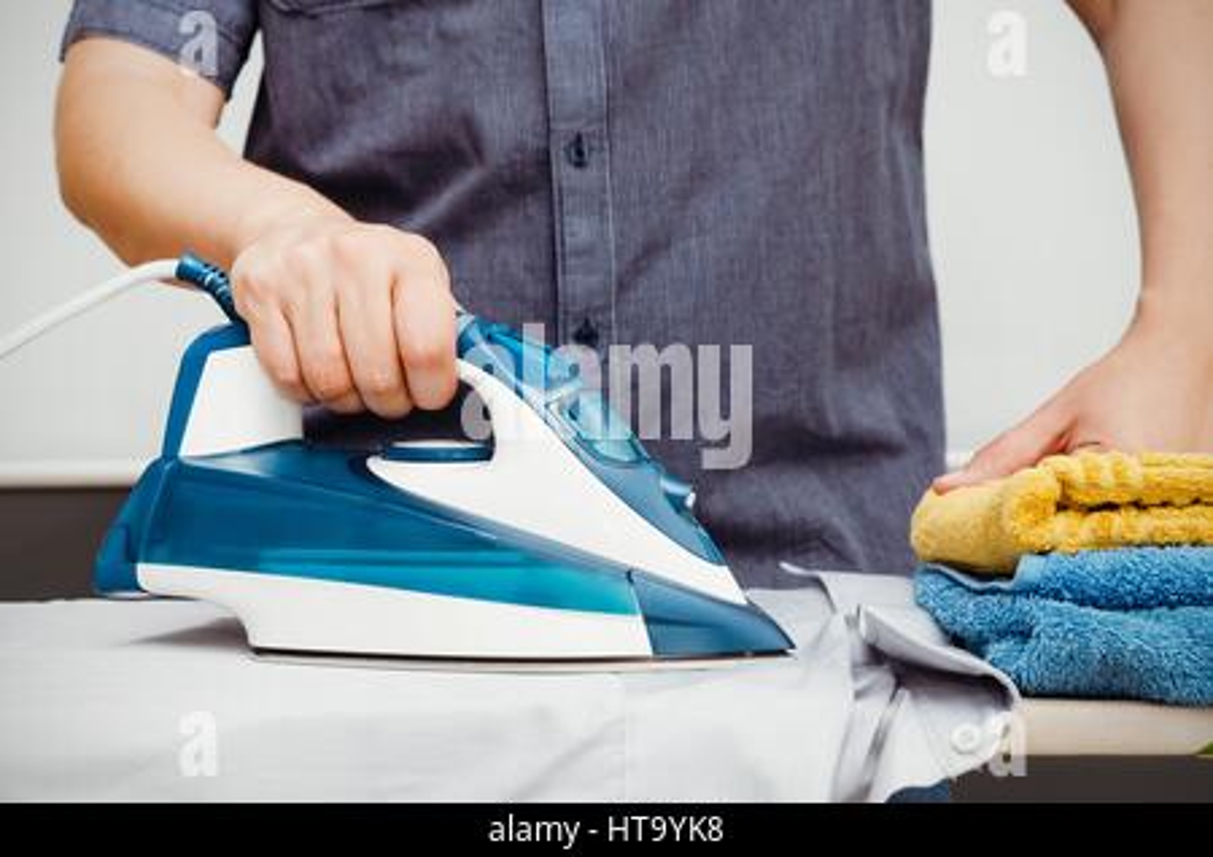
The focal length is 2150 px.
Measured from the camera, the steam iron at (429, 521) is 894 millimeters away.
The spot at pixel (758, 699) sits 794 millimeters from the camera.
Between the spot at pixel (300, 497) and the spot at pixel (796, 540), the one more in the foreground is the spot at pixel (300, 497).
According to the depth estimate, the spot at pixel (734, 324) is 1107 millimeters from the camera.
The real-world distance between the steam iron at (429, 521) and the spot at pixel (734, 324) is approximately 270 millimeters.
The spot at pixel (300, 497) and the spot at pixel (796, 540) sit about 305 millimeters from each other.
